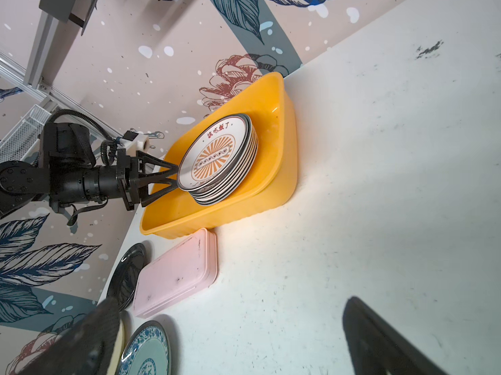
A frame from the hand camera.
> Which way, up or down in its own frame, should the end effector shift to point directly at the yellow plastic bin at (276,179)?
down
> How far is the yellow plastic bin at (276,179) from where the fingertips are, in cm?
20.4 cm
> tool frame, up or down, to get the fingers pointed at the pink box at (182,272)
down
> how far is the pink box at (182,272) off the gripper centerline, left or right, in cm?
left: 7.8 cm
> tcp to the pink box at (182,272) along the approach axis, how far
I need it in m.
0.207 m
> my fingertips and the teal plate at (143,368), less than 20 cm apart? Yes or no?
no
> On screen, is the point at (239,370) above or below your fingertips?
below
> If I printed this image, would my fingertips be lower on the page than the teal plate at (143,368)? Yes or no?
no
